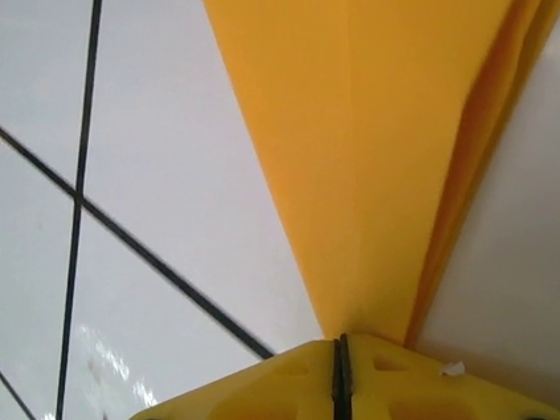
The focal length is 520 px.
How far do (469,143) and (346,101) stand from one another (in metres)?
0.02

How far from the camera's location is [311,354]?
8.3 centimetres

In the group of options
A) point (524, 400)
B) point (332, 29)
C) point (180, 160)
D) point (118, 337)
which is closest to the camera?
point (524, 400)

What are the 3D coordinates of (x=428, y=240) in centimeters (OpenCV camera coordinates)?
(2.3, 0.5, 8.1)

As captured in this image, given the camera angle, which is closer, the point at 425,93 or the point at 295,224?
the point at 425,93

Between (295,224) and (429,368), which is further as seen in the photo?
(295,224)

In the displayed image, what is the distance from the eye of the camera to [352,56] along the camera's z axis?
0.08 m

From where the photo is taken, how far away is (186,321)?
129mm

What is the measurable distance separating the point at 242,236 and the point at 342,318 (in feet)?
0.09

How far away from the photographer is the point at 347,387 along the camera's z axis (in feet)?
0.25

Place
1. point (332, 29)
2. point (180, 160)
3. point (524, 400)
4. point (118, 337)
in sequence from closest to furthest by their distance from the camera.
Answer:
1. point (524, 400)
2. point (332, 29)
3. point (180, 160)
4. point (118, 337)

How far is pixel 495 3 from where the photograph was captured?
0.07 m

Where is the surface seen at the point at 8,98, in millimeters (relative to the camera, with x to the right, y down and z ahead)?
(-84, -35, 169)

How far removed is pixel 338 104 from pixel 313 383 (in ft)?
0.14

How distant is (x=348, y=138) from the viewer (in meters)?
0.09

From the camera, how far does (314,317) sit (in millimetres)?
101

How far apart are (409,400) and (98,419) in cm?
12.9

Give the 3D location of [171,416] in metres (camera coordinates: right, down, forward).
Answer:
(-0.013, 0.025, 0.068)

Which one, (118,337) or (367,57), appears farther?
(118,337)

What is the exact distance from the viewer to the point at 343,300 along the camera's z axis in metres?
0.10

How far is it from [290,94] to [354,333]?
0.143 feet

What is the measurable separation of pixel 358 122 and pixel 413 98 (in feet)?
0.04

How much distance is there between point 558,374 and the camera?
2.83 inches
